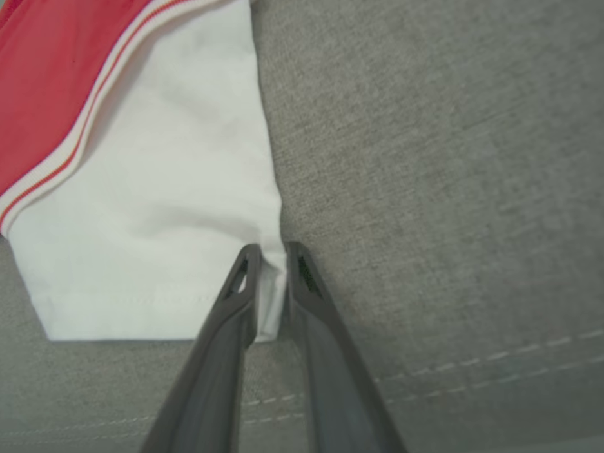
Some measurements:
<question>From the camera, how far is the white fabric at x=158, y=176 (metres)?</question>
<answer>About 0.108 m.</answer>
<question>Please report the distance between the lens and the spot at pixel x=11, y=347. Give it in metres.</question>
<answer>About 0.141 m.</answer>
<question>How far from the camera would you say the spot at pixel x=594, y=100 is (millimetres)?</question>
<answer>About 72 mm.</answer>
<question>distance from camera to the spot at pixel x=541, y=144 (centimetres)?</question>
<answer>About 7.5 cm.</answer>
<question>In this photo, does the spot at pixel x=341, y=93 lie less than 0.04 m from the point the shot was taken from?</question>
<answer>No.</answer>
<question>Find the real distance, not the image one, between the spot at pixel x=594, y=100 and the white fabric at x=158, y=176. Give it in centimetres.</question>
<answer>About 11.9 cm.</answer>
